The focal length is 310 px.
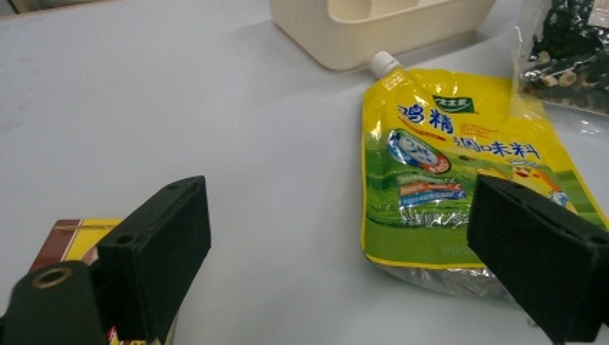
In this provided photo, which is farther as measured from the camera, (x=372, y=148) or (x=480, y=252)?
(x=372, y=148)

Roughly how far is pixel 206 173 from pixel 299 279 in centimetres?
9.1

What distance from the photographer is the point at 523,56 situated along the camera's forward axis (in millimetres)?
261

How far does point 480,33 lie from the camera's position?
349 mm

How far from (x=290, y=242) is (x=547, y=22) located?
27.3 centimetres

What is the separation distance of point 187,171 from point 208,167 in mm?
14

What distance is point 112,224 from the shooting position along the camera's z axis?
146 mm

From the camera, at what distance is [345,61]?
0.266 meters

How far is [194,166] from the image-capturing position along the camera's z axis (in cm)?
20.3

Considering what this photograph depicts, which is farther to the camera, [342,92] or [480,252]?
[342,92]

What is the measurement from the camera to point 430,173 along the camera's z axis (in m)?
0.173

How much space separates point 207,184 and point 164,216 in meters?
0.124

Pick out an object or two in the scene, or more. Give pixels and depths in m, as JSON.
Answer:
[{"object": "pouch", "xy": [447, 164], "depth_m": 0.186}]

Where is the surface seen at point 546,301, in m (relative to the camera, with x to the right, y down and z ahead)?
(0.055, 0.029, 0.069)

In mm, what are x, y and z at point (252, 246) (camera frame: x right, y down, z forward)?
(-28, 40, 168)

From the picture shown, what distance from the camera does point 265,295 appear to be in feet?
0.497

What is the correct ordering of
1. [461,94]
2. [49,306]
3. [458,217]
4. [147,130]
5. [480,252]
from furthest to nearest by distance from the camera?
[461,94] > [147,130] > [458,217] > [480,252] > [49,306]

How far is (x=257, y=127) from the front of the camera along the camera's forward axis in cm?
22.9
